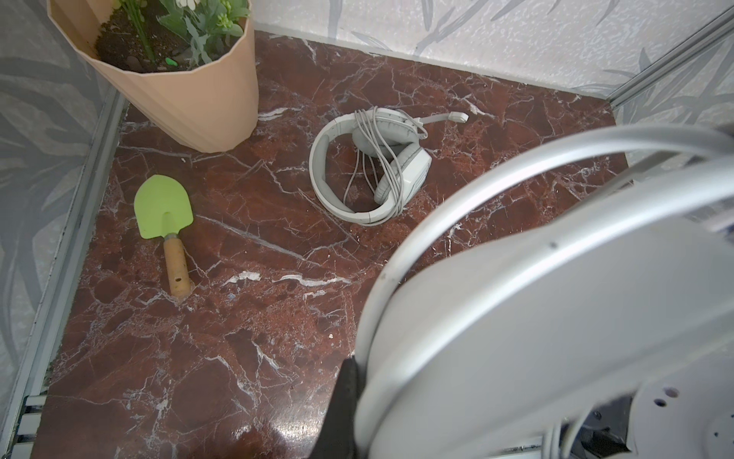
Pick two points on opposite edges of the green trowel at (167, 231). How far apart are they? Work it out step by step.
True size ~ 19.6 cm
Opposite edges: (154, 174), (183, 296)
Size in pixels = sqrt((183 - 154)**2 + (296 - 174)**2) = 125 px
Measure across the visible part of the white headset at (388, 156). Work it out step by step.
True size ~ 18.2 cm
Opposite edges: (335, 119), (423, 181)
Size in pixels = sqrt((423 - 335)**2 + (181 - 119)**2) = 108 px
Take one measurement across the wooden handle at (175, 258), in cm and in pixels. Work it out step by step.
True size ~ 8.8 cm
Opposite edges: (171, 236), (182, 298)
Size in pixels = sqrt((182 - 171)**2 + (298 - 236)**2) = 63 px
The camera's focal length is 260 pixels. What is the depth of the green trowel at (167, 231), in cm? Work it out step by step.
Distance from the camera = focal length * true size / size in pixels = 260 * 19.6 / 125 = 40.8 cm
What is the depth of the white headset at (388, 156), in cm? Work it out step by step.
Distance from the camera = focal length * true size / size in pixels = 260 * 18.2 / 108 = 43.8 cm
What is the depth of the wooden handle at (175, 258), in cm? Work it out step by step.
Distance from the camera = focal length * true size / size in pixels = 260 * 8.8 / 63 = 36.3 cm
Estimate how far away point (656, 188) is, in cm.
4.4
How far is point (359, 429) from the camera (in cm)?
6.2
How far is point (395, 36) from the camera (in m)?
0.587
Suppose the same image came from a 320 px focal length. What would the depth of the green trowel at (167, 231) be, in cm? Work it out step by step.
Distance from the camera = focal length * true size / size in pixels = 320 * 19.6 / 125 = 50.2 cm
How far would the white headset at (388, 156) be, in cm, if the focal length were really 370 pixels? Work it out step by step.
Distance from the camera = focal length * true size / size in pixels = 370 * 18.2 / 108 = 62.4 cm
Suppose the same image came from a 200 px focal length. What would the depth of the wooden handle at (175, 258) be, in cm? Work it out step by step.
Distance from the camera = focal length * true size / size in pixels = 200 * 8.8 / 63 = 27.9 cm
